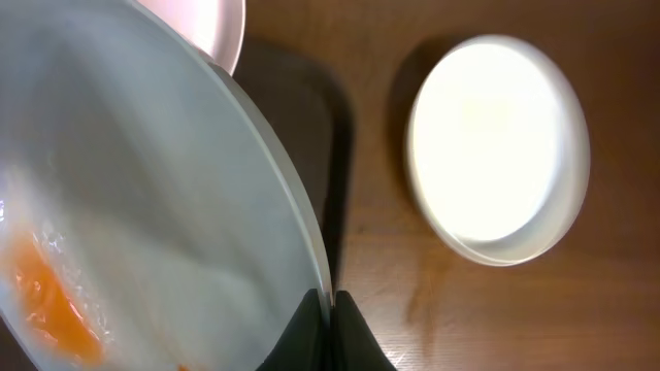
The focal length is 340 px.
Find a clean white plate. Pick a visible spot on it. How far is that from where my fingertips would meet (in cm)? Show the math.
Where the fingertips would meet: pixel (326, 307), depth ≈ 9.5 cm
Clean white plate: pixel (497, 144), depth ≈ 29.5 cm
Forward = object depth - fingertip depth = 29.5 - 9.5 = 20.0 cm
Right of the fingertips ≈ 15.1 cm
Down from the fingertips ≈ -7.0 cm
Distance = √(forward² + right² + down²) = √(20.0² + 15.1² + (-7.0)²) = 26.0 cm
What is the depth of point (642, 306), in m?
0.35
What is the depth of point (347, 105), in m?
0.25
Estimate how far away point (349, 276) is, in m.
0.24
